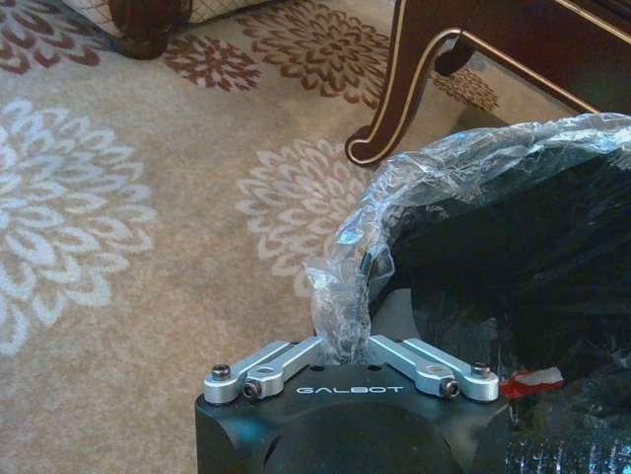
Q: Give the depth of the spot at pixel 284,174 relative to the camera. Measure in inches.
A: 29.4 inches.
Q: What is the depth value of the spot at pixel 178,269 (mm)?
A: 553 millimetres.
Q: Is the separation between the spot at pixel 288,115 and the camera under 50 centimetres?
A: No.
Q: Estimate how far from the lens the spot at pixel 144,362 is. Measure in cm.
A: 46.4 centimetres.
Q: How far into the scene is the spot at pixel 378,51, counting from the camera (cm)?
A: 123.7 centimetres.
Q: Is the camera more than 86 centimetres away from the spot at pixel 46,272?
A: No.
